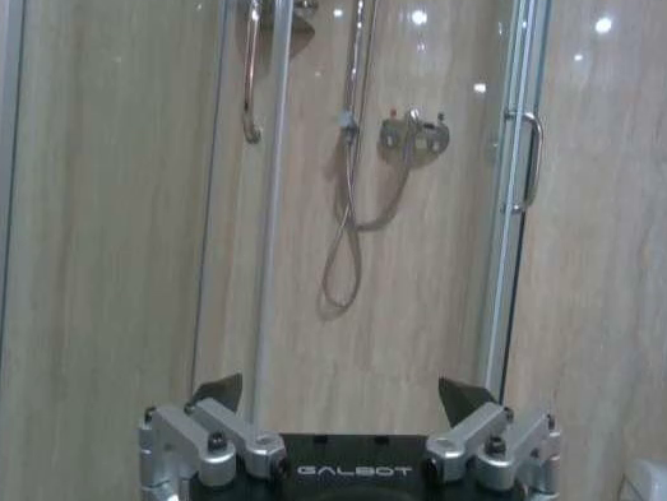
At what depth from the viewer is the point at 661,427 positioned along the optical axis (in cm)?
117.2

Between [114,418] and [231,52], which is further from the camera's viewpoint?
[231,52]

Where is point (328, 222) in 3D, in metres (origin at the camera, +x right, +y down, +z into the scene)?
(-0.018, -0.071, 1.377)

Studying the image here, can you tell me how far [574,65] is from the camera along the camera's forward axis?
1.236 metres

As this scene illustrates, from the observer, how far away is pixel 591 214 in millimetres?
1221

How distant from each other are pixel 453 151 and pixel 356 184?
1.023 ft

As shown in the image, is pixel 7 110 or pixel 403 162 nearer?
pixel 7 110

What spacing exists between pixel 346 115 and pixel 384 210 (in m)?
0.258

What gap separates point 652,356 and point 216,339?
130.1cm

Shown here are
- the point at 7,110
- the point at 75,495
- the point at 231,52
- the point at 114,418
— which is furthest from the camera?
the point at 231,52

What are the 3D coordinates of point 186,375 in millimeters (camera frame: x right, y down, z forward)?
(-424, 270, 1182)

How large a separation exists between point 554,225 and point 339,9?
0.846m

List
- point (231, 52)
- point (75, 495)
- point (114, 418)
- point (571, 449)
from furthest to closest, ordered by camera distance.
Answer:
1. point (231, 52)
2. point (571, 449)
3. point (114, 418)
4. point (75, 495)

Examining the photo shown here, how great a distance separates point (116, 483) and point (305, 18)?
1.129m

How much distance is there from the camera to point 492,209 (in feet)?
3.087

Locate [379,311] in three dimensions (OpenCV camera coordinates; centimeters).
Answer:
(14.7, 14.6, 133.8)

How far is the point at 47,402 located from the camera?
74.8 centimetres

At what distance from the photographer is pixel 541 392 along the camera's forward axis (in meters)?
1.233

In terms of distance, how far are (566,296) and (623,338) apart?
6.59 inches

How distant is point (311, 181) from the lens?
1392mm

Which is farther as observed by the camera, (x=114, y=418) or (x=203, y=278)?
(x=203, y=278)

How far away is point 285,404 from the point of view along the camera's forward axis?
1.396 metres

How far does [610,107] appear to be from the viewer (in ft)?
3.988
